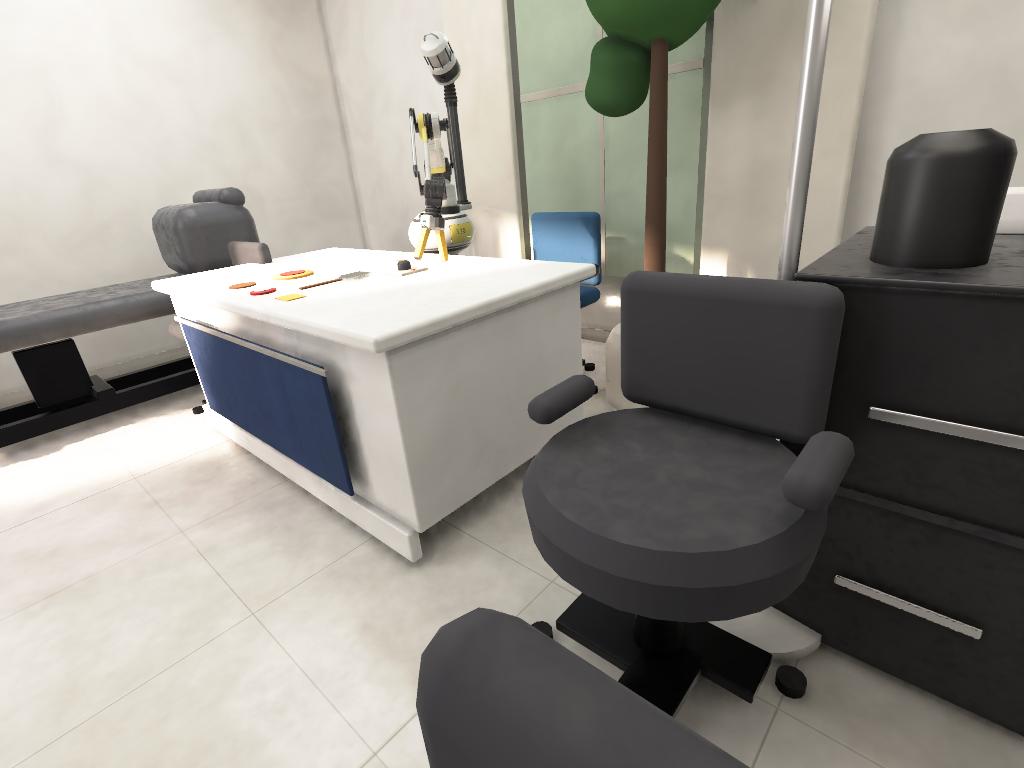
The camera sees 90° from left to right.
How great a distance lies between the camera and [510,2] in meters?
2.959

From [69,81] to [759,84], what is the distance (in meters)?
3.831

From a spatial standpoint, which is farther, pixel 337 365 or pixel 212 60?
pixel 212 60

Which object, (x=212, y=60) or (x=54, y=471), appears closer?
(x=54, y=471)

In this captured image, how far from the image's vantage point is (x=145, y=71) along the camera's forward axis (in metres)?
3.332

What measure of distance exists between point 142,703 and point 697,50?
120.27 inches

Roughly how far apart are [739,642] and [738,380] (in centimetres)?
59.6

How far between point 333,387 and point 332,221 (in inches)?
133.16

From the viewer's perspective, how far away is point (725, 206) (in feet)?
8.007

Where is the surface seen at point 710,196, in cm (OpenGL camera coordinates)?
(95.0, 89.7, -247.0)

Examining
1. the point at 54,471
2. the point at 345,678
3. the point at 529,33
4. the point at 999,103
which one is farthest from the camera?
the point at 529,33

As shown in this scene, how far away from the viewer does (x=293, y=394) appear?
64.92 inches

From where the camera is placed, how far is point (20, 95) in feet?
9.652

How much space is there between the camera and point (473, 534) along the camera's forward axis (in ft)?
5.539

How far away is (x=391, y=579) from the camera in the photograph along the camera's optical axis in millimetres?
1531

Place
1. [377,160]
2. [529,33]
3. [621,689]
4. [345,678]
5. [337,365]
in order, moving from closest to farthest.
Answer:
[621,689] < [345,678] < [337,365] < [529,33] < [377,160]

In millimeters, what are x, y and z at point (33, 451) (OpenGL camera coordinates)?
(-2364, -333, -2550)

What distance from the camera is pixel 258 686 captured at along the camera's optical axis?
4.066ft

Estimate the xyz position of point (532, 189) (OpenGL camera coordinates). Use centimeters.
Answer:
(12.7, 120.8, -320.6)

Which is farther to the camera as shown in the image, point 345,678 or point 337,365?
point 337,365

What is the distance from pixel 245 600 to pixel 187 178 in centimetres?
331.8

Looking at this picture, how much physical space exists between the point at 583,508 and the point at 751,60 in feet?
7.265

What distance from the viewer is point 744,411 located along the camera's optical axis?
104.7 cm
